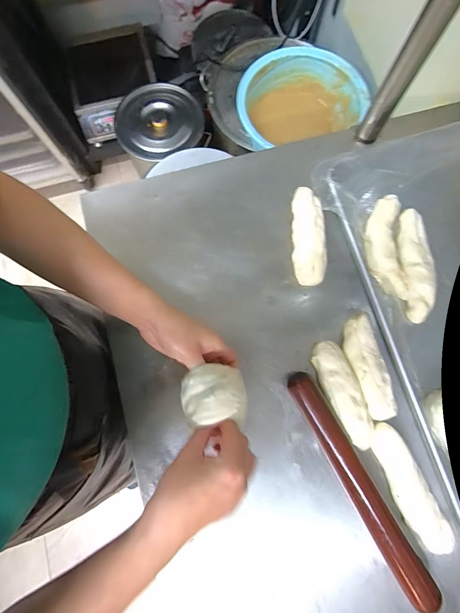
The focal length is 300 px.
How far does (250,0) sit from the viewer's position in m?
1.22

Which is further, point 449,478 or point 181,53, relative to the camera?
point 181,53

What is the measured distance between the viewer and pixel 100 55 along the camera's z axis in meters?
1.26

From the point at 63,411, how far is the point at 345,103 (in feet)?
3.56

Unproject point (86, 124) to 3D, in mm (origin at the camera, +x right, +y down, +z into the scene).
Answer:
(-605, -769, 1256)

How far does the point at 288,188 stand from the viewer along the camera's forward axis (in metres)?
0.51

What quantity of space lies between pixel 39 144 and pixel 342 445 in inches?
54.34

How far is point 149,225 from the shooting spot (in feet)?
1.61

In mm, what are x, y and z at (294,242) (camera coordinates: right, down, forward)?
(107, -106, 492)

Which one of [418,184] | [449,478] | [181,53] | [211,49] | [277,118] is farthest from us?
[181,53]

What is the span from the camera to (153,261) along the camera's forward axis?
47.5 centimetres

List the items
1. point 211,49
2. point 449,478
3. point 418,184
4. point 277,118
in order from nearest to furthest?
point 449,478 → point 418,184 → point 277,118 → point 211,49

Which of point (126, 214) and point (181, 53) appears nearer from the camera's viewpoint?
point (126, 214)

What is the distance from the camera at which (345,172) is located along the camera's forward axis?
473mm

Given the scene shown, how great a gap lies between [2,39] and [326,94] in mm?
983

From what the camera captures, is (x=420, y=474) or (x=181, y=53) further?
(x=181, y=53)

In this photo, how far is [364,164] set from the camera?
18.76 inches

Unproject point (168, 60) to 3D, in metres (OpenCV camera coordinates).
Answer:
(-0.293, -1.173, 1.417)

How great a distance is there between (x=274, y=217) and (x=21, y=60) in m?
1.09

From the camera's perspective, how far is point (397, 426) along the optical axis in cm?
43.7

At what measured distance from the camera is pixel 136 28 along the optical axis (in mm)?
1348

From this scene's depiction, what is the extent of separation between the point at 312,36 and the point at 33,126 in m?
1.01

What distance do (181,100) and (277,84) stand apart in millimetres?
371
